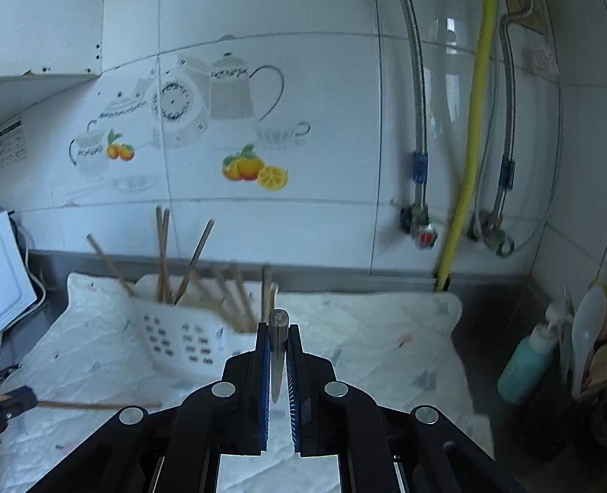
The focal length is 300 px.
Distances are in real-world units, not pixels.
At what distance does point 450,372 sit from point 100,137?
0.712 m

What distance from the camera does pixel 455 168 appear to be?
38.9cm

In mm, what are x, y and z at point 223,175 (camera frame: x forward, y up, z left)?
(432, 110, 121)

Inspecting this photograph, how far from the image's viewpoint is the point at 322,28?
1.080ft

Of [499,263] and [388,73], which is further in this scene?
[499,263]

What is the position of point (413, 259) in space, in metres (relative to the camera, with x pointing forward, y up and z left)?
(0.458, -0.020, -0.180)

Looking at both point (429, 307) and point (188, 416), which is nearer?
point (188, 416)

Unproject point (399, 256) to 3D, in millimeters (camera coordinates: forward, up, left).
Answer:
(459, -15, -155)

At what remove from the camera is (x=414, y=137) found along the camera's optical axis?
0.382 meters

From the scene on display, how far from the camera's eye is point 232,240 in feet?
1.561

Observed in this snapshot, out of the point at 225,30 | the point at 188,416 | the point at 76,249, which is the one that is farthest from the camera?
the point at 76,249

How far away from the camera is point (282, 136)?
1.315 ft

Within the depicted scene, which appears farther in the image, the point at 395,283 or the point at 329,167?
the point at 395,283

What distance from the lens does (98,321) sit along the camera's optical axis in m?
0.477

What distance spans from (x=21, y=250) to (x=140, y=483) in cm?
82.1

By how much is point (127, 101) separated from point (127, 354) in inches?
16.98

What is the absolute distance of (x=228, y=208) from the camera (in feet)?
1.487

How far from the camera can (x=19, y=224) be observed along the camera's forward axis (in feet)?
1.669

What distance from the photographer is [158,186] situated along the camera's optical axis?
17.54 inches

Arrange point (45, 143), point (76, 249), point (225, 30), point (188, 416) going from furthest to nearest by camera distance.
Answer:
point (76, 249) > point (45, 143) > point (225, 30) > point (188, 416)

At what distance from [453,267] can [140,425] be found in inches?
19.22

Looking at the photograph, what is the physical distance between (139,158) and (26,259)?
444 millimetres

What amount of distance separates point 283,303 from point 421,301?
8.84 inches
